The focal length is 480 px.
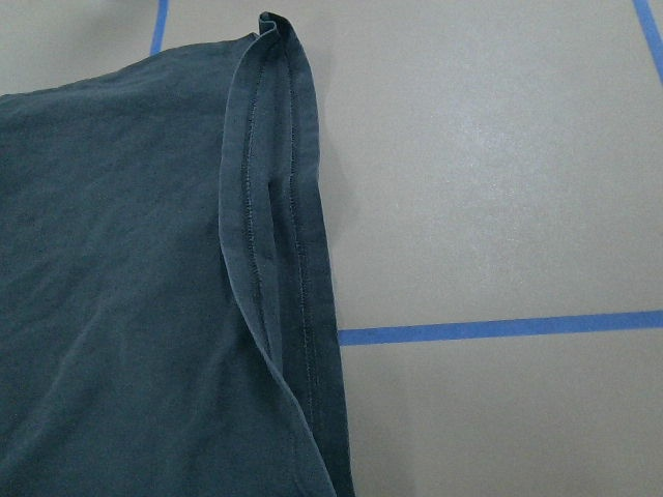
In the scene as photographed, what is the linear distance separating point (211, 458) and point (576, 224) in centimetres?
26.6

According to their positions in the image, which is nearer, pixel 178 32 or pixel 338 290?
pixel 338 290

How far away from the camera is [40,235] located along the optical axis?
0.367 metres

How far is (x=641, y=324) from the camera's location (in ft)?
0.897

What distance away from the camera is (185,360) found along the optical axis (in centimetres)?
30.8

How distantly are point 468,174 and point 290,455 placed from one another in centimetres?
21.4

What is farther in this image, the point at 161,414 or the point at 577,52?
the point at 577,52

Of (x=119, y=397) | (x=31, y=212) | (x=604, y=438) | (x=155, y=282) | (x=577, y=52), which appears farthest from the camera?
(x=31, y=212)

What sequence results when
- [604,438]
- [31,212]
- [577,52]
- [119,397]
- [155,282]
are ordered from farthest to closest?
[31,212]
[577,52]
[155,282]
[119,397]
[604,438]

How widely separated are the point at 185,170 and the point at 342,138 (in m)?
0.123

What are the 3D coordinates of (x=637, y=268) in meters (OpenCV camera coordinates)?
(0.182, 0.013, 0.286)

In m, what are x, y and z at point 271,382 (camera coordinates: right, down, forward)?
(-0.038, 0.084, 0.295)

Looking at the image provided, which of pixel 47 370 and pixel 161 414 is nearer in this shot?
pixel 161 414

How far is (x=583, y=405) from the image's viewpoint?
0.263 m

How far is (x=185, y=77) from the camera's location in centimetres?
40.5

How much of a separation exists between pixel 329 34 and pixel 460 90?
0.409 feet

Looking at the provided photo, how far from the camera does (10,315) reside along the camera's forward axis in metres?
0.342

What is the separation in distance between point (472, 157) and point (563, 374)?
5.99 inches

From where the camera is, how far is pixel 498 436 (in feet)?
0.867

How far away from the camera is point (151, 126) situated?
15.44 inches

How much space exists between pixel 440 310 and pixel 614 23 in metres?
0.259

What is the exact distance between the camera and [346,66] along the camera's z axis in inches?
15.25

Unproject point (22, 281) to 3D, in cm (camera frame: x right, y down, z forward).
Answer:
(-22.9, 2.5, 35.2)
